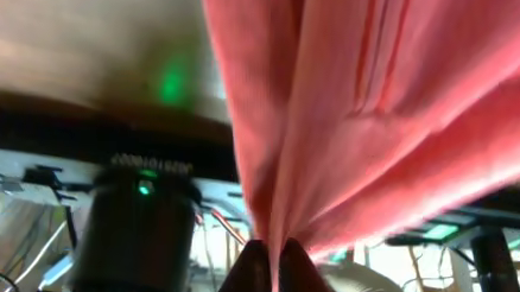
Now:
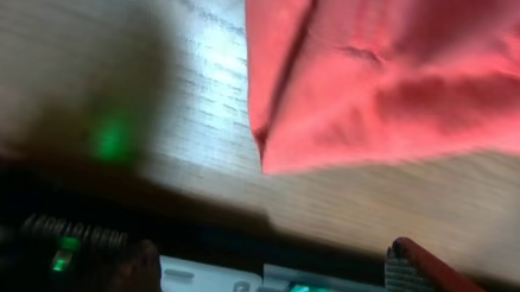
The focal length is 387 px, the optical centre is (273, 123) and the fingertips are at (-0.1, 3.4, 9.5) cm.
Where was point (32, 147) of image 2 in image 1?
[106, 100]
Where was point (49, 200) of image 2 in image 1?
[127, 140]
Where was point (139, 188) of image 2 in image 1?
[198, 125]
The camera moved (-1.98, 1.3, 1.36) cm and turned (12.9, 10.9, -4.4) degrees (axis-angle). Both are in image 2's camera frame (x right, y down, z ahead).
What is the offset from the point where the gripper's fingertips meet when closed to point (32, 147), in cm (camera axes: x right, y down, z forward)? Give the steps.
Same point in image 1: (106, 100)
Lens distortion: small
Without the rotation = (106, 100) rotated by (-12.9, -10.9, 4.4) degrees = (7, 173)
Disparity in y = 173 − 147 = 26 px
Pixels from centre = 173 − 123 = 50 px
Depth = (focal length × move down − pixels from centre × move ahead) ÷ disparity = (387 × 1.3 − 50 × 1.36) ÷ 26 = (503.1 − 68) ÷ 26 = 435.1 ÷ 26 = 16.7 cm
Right of the camera = (x − centre x) × depth ÷ focal length = (32 − 273) × 16.7 ÷ 387 = -10.4 cm
Down from the camera = (y − centre y) × depth ÷ focal length = (147 − 123) × 16.7 ÷ 387 = 1.0 cm
From the fingertips = (right, down, depth) − fingertips = (-10.4, 1.0, 16.7) − (-0.1, 3.4, 9.5) = (-10.3, -2.4, 7.2) cm
Between the fingers? no
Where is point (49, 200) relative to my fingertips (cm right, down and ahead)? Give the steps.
Same point in image 1: (127, 140)
Lens distortion: small, but there's too little parallax to triangulate reliably
Depth by eye ≈ 18.7 cm
Right of the camera ≈ -11.0 cm
Down from the camera ≈ 3.8 cm
From the fingertips = (right, down, depth) − fingertips = (-11.0, 3.8, 18.7) − (-0.1, 3.4, 9.5) = (-10.9, 0.4, 9.2) cm
Between the fingers? no
